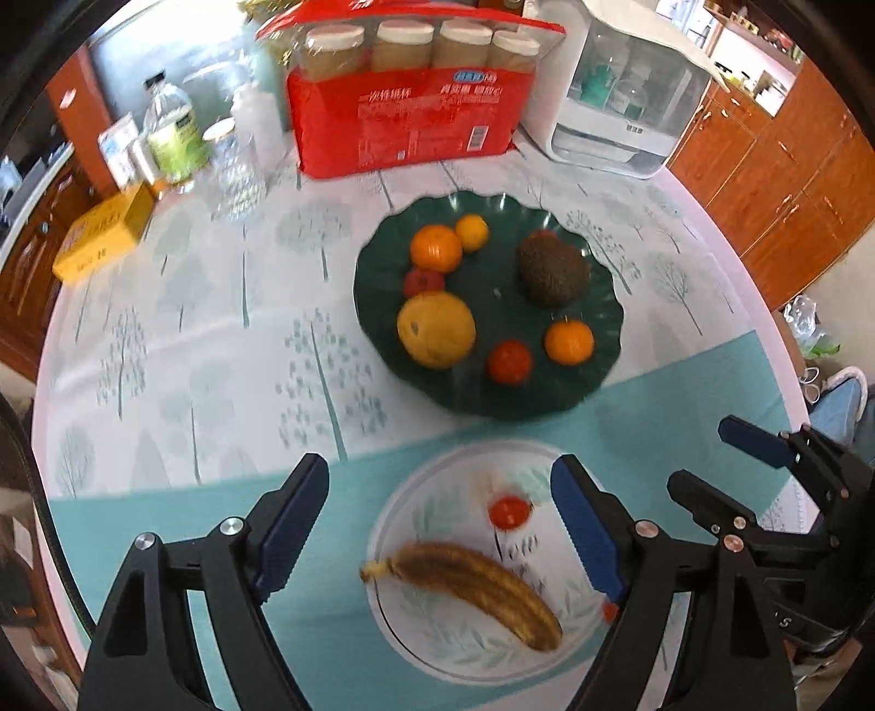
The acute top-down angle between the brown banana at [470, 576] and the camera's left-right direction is 26 deg.
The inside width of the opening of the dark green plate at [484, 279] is 9 in.
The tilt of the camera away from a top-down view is 25 deg.
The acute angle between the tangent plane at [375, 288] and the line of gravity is 70 deg.
